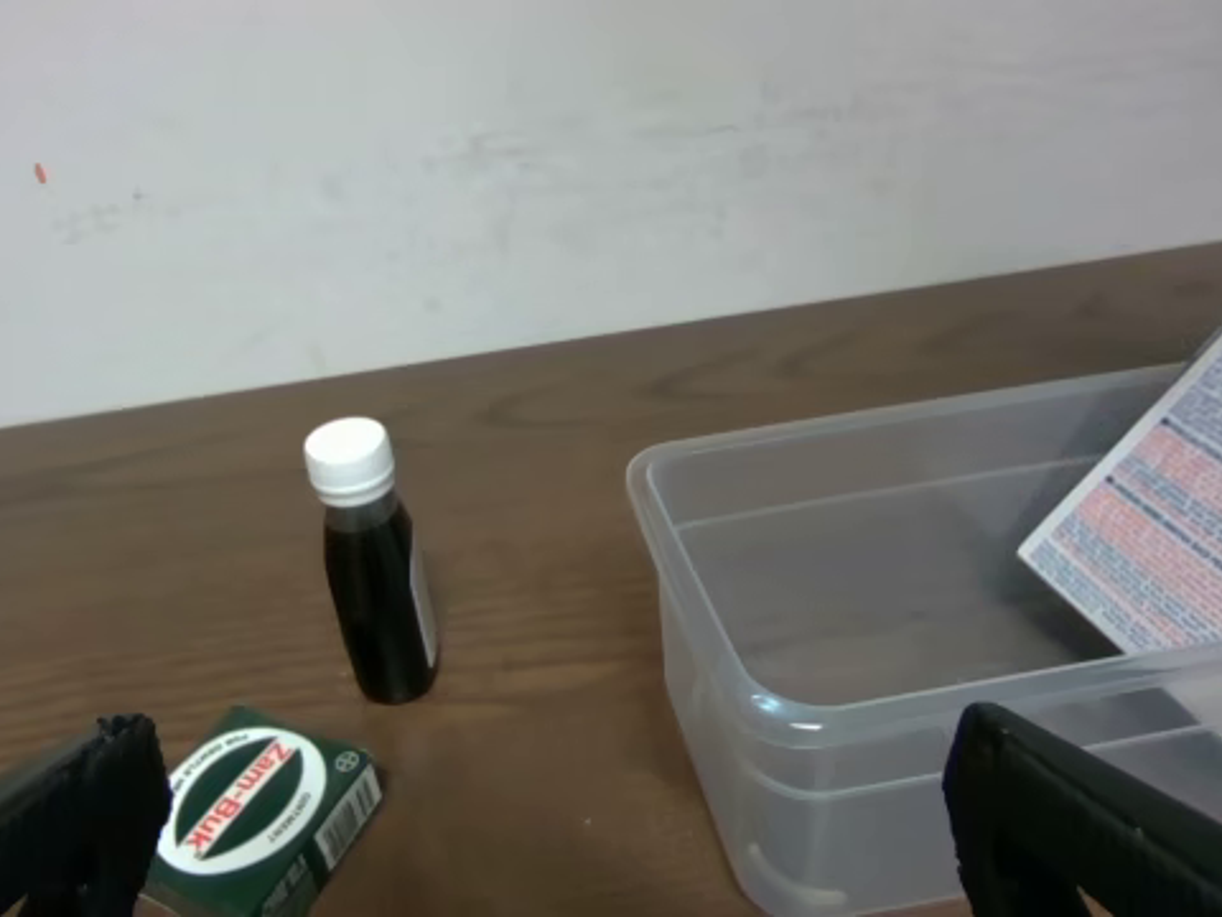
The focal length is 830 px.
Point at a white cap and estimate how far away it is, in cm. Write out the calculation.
Pixel: (344, 447)
Endpoints: (308, 472), (392, 451)
Span in the image = √((392 − 308)² + (472 − 451)²) = 87 px
Physical span ≈ 3.1 cm
Depth = focal length × physical span ÷ span in the image = 830 × 3.1 ÷ 87 = 29.6 cm
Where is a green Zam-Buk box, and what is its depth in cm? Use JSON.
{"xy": [278, 793], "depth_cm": 27.9}
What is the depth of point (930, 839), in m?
0.236
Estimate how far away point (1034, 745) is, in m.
0.079
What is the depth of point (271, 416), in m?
0.572
